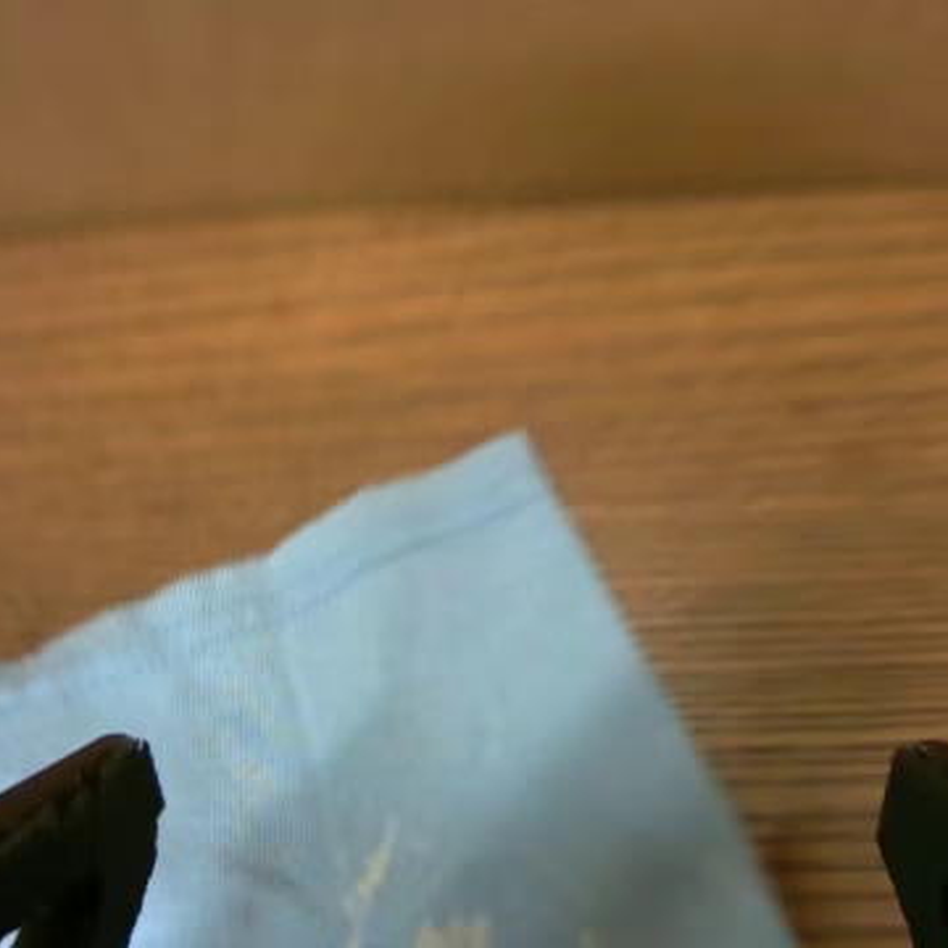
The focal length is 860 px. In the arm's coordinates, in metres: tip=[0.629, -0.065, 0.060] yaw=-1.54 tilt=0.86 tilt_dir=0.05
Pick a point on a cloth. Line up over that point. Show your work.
Cloth: pixel (441, 791)
Going straight down, the gripper lands at: (525, 814)
Gap right in the image ≈ -0.015 m
Gap up in the image ≈ 0.003 m
Image right, in the arm's axes = (cos(yaw), sin(yaw)) = (cos(-1.54), sin(-1.54)) = (0.031, -1.000)
Image up, in the arm's axes = (-sin(yaw), cos(yaw)) = (1.000, 0.031)
Move = gap right · image right + gap up · image up = -0.015 · (0.031, -1.000) + 0.003 · (1.000, 0.031) = (0.003, 0.015) m
New position = tip + move = (0.629, -0.065) + (0.003, 0.015) = (0.632, -0.050) m
Distance to move = √(0.003² + 0.015²) = 0.015 m
Lined up before moving (within 0.02 m)? 0.015 < 0.02, so yes
